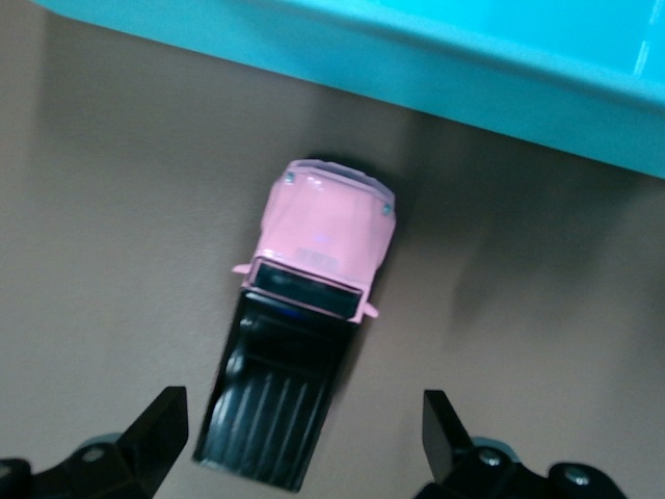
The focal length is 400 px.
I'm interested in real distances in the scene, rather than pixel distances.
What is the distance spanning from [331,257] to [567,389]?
13.6cm

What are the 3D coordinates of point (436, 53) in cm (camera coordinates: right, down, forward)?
(2.4, -4.6, 9.4)

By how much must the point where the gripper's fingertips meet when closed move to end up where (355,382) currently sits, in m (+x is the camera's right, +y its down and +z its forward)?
(0.021, 0.003, 0.029)

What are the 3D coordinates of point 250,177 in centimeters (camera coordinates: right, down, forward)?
(-3.8, -3.3, 18.0)

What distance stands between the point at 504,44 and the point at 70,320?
0.687 ft

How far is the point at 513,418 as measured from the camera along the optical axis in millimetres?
194

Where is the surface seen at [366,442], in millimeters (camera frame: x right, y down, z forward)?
(15, 94, 197)

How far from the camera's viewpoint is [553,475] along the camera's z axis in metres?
0.10

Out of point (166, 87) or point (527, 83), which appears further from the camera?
point (166, 87)

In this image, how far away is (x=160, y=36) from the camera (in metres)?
0.16

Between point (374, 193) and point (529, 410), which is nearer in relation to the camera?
point (374, 193)

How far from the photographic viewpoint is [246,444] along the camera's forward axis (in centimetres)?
15.8

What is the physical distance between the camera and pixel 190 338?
7.52 inches

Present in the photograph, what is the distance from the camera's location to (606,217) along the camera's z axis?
7.06 inches

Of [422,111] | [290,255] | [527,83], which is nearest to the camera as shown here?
[527,83]

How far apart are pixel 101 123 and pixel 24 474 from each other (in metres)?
0.14

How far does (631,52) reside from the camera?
169 mm

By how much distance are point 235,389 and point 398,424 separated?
0.282ft

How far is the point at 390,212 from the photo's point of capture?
15.6cm

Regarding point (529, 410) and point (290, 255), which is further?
point (529, 410)

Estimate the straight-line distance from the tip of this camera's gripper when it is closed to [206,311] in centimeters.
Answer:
6.4

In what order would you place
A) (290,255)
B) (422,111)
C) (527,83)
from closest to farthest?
1. (527,83)
2. (290,255)
3. (422,111)

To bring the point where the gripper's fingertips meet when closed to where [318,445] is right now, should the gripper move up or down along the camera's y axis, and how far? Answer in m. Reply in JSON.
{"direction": "down", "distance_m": 0.036}

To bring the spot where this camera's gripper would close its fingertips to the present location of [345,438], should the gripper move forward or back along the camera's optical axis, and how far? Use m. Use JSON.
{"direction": "forward", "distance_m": 0.033}

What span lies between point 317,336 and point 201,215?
0.258ft

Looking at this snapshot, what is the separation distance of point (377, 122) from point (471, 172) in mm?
47

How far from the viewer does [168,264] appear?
0.610 ft
